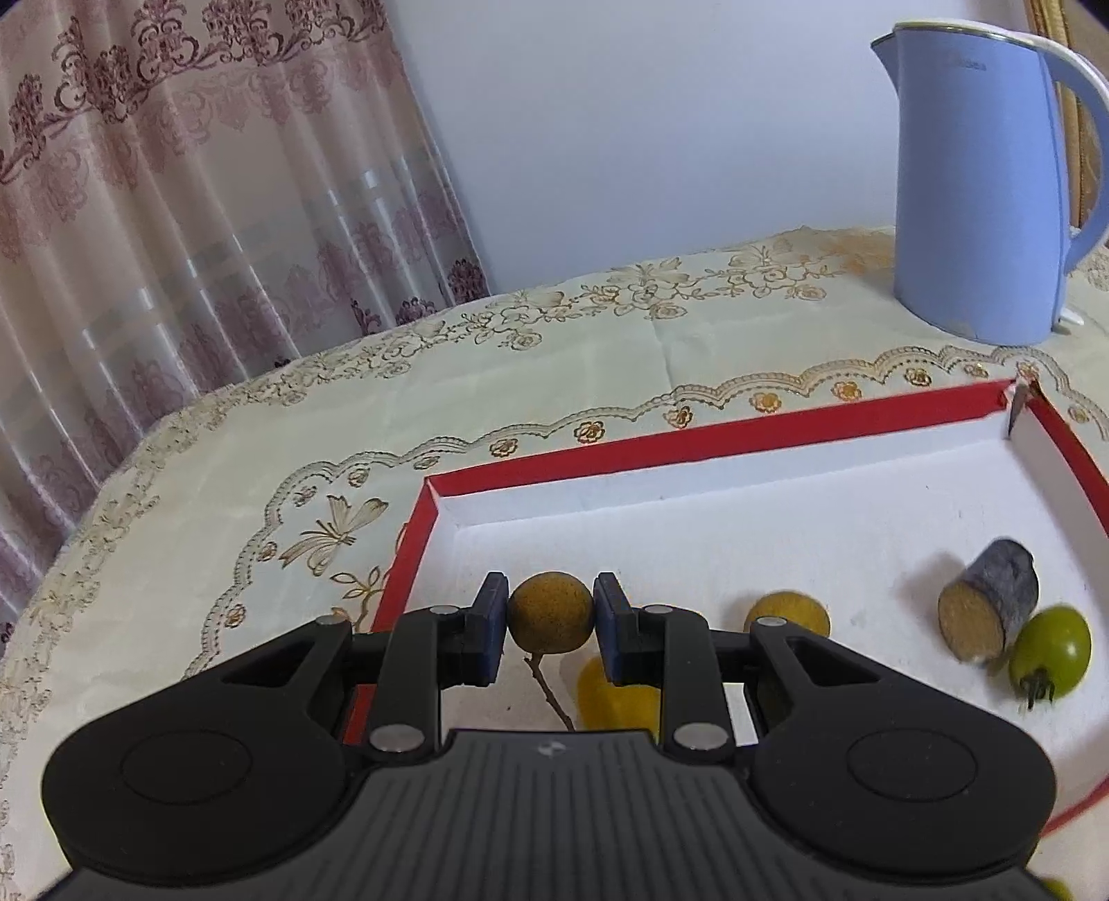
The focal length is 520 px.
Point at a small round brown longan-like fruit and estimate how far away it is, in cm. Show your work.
Position in the image: (548, 605)
Edge pixels: (550, 572), (550, 653)
Size in the image = 653 − 572 = 81 px
Real size ≈ 2.1 cm
Depth = focal length × real size / size in the image = 520 × 2.1 / 81 = 13.5 cm
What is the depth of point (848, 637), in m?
0.165
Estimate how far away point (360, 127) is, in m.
0.905
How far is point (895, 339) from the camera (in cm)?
29.7
